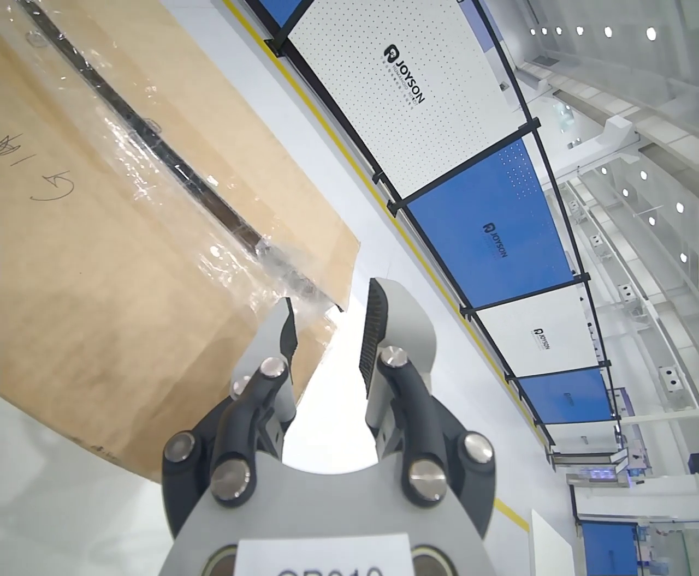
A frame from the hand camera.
[request] Tell me how far into the scene the spot at pixel 81,216 sits, measured from the camera.
[reply] 0.11 meters
[request] From the camera, how far is the spot at pixel 241,421?
[reply] 0.07 meters
[request] Say how far the spot at pixel 81,216 is from the spot at pixel 354,172.
[reply] 2.13 meters
[request] Does the camera see the spot at pixel 241,556 at a greater distance than the spot at pixel 517,343?
[reply] No
[request] Depth reading at the spot at pixel 354,172?
[reply] 2.03 meters
[request] depth of the spot at pixel 466,349
[reply] 2.56 meters
